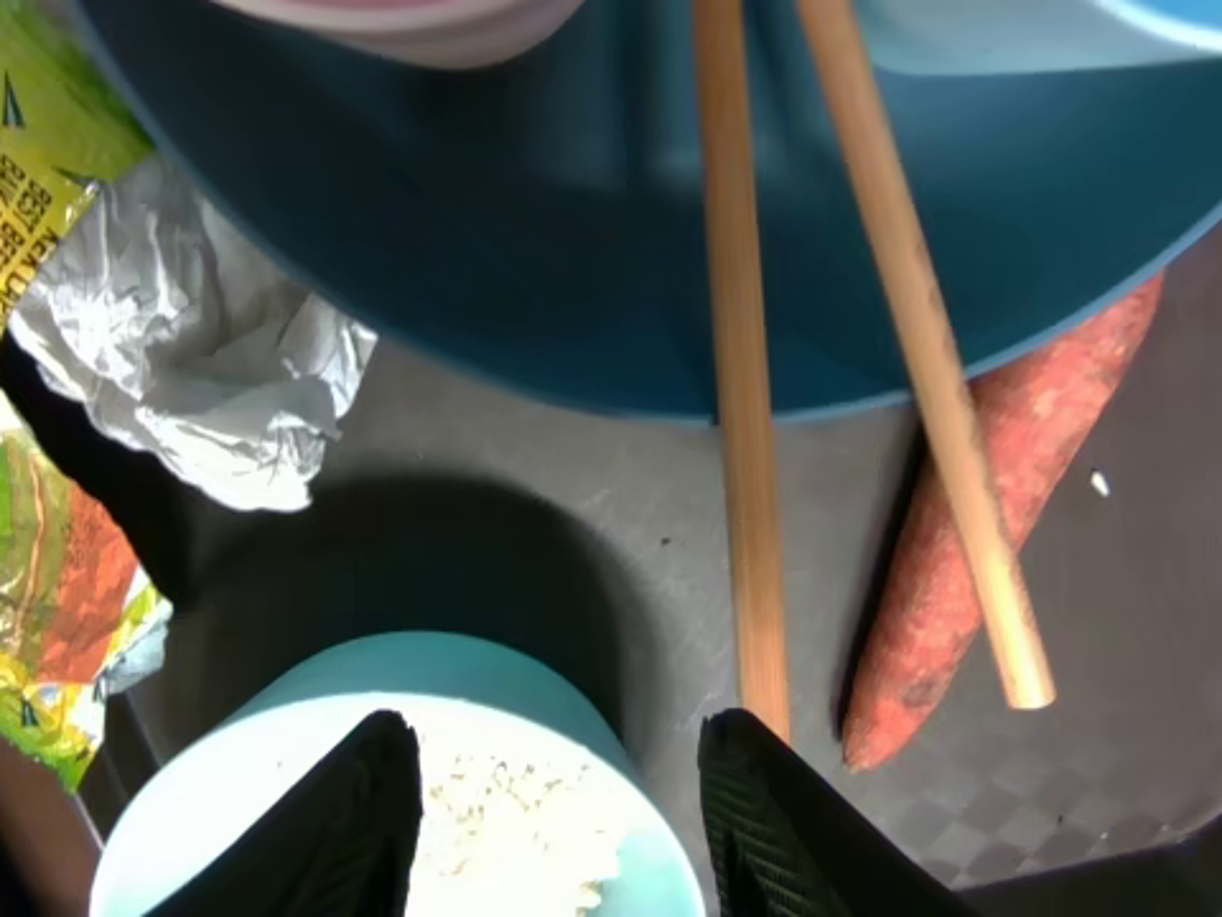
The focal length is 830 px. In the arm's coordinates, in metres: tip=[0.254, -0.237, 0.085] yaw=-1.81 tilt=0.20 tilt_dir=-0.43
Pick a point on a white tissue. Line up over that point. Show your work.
White tissue: pixel (202, 352)
Going straight down, the gripper lands at: (531, 508)
Error right in the image ≈ -0.059 m
Error up in the image ≈ 0.038 m
Image right, in the arm's axes = (cos(yaw), sin(yaw)) = (cos(-1.81), sin(-1.81)) = (-0.237, -0.972)
Image up, in the arm's axes = (-sin(yaw), cos(yaw)) = (0.972, -0.237)
Move = error right × image right + error up × image up = -0.059 × (-0.237, -0.972) + 0.038 × (0.972, -0.237) = (0.051, 0.048) m
New position = tip + move = (0.254, -0.237) + (0.051, 0.048) = (0.305, -0.189) m
Distance to move = √(0.051² + 0.048²) = 0.070 m
Already lined up (within 0.02 m)? 0.070 ≥ 0.02, so no
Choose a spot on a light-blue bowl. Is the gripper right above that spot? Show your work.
Light-blue bowl: pixel (439, 676)
Going straight down, the gripper lands at: (531, 508)
Error right in the image ≈ -0.018 m
Error up in the image ≈ -0.021 m
Image right, in the arm's axes = (cos(yaw), sin(yaw)) = (cos(-1.81), sin(-1.81)) = (-0.237, -0.972)
Image up, in the arm's axes = (-sin(yaw), cos(yaw)) = (0.972, -0.237)
Move = error right × image right + error up × image up = -0.018 × (-0.237, -0.972) + (-0.021) × (0.972, -0.237) = (-0.016, 0.022) m
New position = tip + move = (0.254, -0.237) + (-0.016, 0.022) = (0.238, -0.215) m
Distance to move = √((-0.016)² + 0.022²) = 0.027 m
Lined up (within 0.02 m)? 0.027 ≥ 0.02, so no
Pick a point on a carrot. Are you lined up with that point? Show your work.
Carrot: pixel (1039, 396)
Going straight down, the gripper lands at: (531, 508)
Error right in the image ≈ 0.093 m
Error up in the image ≈ 0.031 m
Image right, in the arm's axes = (cos(yaw), sin(yaw)) = (cos(-1.81), sin(-1.81)) = (-0.237, -0.972)
Image up, in the arm's axes = (-sin(yaw), cos(yaw)) = (0.972, -0.237)
Move = error right × image right + error up × image up = 0.093 × (-0.237, -0.972) + 0.031 × (0.972, -0.237) = (0.008, -0.098) m
New position = tip + move = (0.254, -0.237) + (0.008, -0.098) = (0.262, -0.335) m
Distance to move = √(0.008² + (-0.098)²) = 0.098 m
Lined up (within 0.02 m)? 0.098 ≥ 0.02, so no
